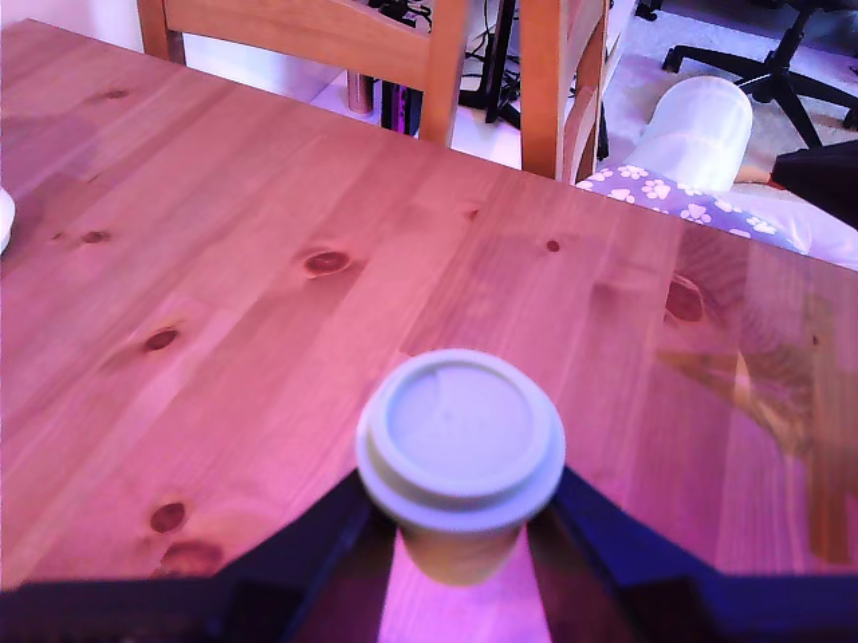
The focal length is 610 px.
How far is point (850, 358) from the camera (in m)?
0.374
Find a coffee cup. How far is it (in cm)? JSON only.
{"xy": [463, 441], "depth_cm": 9.4}
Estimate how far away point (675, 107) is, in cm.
145.6
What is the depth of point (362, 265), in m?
0.390
